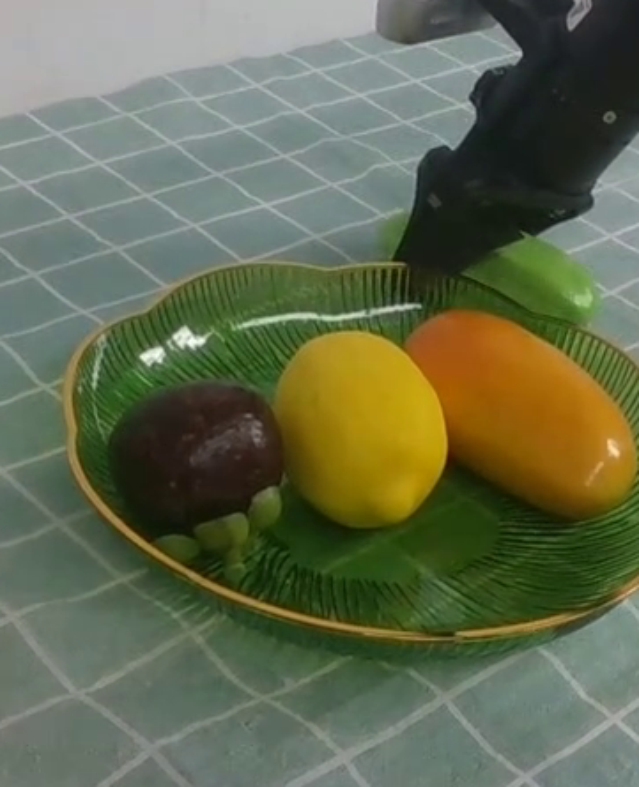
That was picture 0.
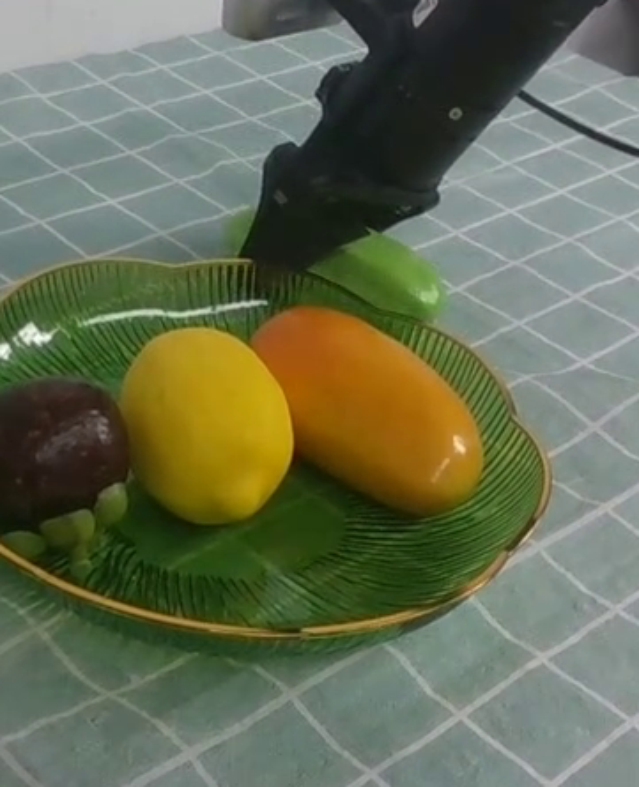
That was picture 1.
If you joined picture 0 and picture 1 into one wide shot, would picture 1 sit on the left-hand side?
No
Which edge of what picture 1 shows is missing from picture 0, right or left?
Right
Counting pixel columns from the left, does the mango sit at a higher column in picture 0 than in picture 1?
Yes
